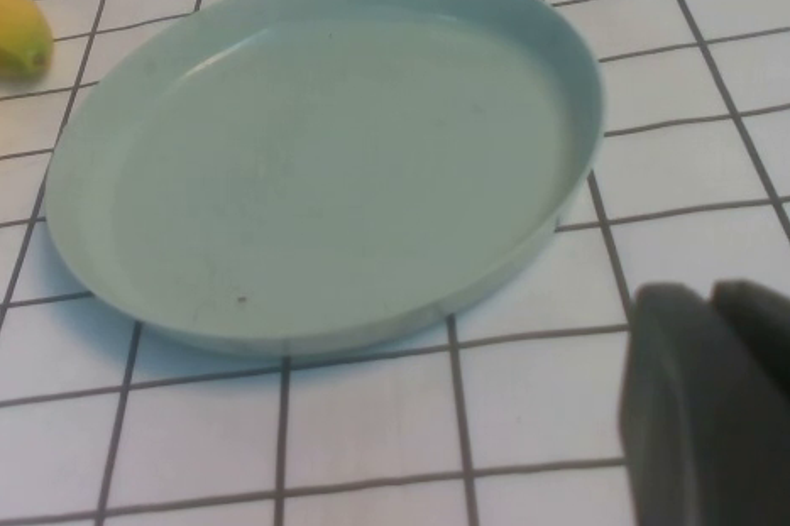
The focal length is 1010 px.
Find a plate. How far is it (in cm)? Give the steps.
Location: (334, 154)
Edges: (54, 240), (600, 84)
Span in pixels = sqrt((600 - 54)^2 + (240 - 84)^2) = 568 px
Real span: about 18.0 cm
Distance = focal length * real span / span in pixels = 1010 * 18.0 / 568 = 32.0 cm
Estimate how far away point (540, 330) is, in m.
0.28
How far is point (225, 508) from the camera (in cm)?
25.4
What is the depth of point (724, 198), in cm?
29.7
